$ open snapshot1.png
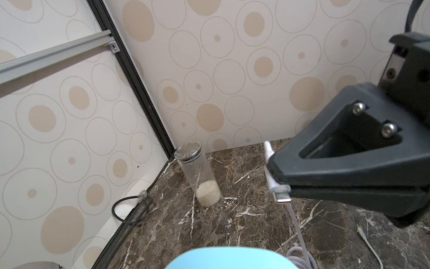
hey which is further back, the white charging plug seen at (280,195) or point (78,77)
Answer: Point (78,77).
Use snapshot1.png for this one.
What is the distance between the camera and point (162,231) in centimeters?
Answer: ~57.2 cm.
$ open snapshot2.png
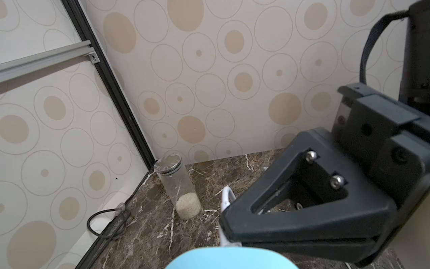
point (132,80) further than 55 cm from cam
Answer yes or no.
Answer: Yes.
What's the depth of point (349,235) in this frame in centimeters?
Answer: ~10.6 cm.
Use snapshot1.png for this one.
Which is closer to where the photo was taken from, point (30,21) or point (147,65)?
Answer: Point (30,21).
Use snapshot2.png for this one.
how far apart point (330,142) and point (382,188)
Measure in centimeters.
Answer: ~3.7 cm.
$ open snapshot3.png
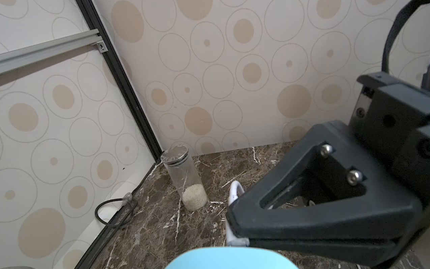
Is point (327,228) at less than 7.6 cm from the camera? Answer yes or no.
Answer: No.
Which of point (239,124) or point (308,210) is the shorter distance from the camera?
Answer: Point (308,210).
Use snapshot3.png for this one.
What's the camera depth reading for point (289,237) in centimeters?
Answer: ~10.0 cm.
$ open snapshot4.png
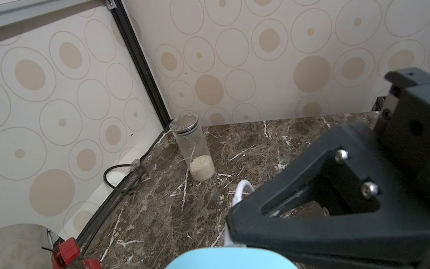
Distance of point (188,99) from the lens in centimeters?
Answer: ~85.7 cm.
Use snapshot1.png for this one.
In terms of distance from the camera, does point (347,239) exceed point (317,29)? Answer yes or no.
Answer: No.
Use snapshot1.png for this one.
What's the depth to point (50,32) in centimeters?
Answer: ~60.9 cm.
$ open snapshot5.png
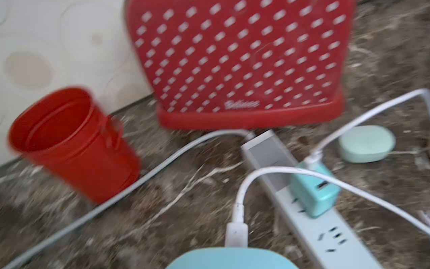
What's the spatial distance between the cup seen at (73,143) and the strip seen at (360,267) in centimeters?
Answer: ~30.1 cm.
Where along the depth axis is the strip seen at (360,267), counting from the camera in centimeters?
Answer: ~18.5 cm.
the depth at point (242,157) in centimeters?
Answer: ~31.8 cm.
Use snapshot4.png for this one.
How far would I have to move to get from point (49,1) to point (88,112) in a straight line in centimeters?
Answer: ~24.4 cm.
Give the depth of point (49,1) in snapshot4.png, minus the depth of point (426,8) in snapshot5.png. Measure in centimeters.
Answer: 12.1 cm.
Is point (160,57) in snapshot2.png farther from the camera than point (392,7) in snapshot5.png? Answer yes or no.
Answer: Yes.
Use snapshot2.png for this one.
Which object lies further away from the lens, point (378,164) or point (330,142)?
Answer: Point (330,142).
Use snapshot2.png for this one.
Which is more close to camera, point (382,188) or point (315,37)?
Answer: Point (382,188).
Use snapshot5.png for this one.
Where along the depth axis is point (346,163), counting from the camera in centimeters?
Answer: ~27.8 cm.
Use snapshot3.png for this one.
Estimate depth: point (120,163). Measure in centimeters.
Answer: ~78.6 cm.
